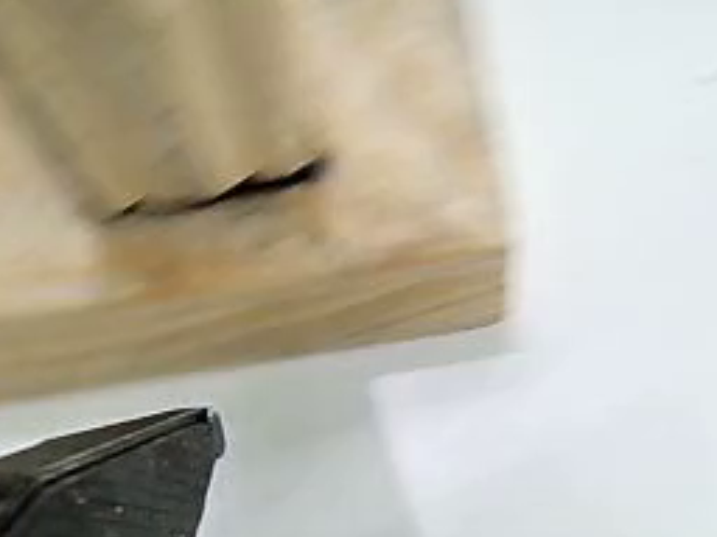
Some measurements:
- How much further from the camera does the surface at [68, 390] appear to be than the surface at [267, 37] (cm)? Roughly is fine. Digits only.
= 4
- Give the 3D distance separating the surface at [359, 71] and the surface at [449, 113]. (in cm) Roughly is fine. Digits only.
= 2
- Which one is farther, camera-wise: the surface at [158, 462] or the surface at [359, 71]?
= surface at [359, 71]
